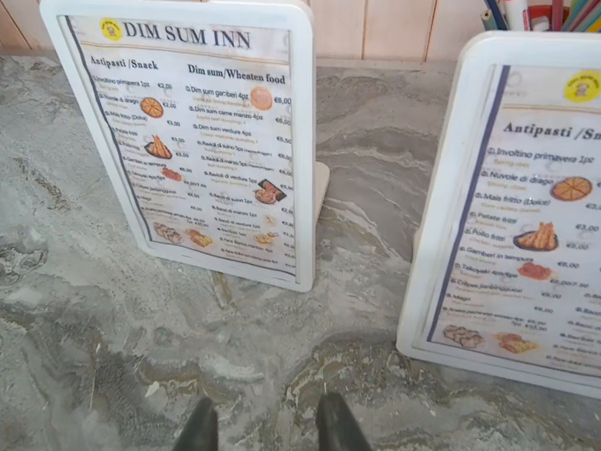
In the direction the gripper is pointing, how far off is the colourful Special Menu seen at [191, 85]? Roughly is fine. Reply in plain English.
=> 171mm ahead.
Gripper pointing at the colourful Special Menu seen at [191, 85] with under 40mm of offset from its axis? Reply YES or NO.
=> NO
